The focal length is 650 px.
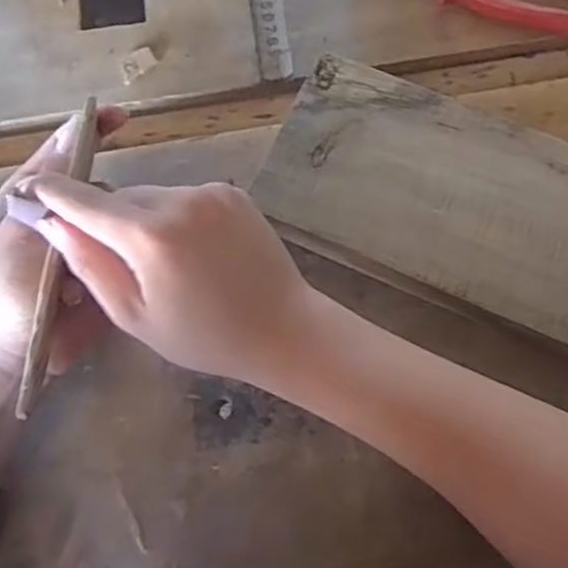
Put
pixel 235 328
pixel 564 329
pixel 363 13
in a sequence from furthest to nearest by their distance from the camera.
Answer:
pixel 363 13
pixel 564 329
pixel 235 328

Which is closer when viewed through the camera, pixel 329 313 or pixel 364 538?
pixel 329 313

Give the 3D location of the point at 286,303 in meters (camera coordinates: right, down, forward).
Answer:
(0.002, 0.008, 0.306)

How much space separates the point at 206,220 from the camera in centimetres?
28.1

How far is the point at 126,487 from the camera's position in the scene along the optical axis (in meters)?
0.366

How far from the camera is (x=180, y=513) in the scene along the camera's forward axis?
0.360 m

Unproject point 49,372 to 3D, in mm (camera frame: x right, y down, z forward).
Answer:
(-120, 44, 346)

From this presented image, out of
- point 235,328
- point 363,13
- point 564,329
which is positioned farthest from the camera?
point 363,13

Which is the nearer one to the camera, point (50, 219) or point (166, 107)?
point (50, 219)

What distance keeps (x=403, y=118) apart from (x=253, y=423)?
0.192 meters

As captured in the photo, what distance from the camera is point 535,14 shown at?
0.394 m

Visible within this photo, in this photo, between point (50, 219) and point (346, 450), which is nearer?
point (50, 219)

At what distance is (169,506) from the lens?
36.1 cm

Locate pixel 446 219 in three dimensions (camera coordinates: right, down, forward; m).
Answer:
(0.088, -0.036, 0.345)

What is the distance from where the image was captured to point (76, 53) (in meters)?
0.438

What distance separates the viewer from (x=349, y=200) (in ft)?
1.161

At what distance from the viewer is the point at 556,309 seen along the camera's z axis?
32.8 centimetres

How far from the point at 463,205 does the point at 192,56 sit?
0.210m

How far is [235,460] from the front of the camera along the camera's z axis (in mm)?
365

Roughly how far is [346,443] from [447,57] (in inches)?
9.74

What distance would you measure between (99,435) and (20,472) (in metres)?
0.047

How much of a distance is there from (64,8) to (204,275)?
27.5 cm

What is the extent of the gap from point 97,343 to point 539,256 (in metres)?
0.251
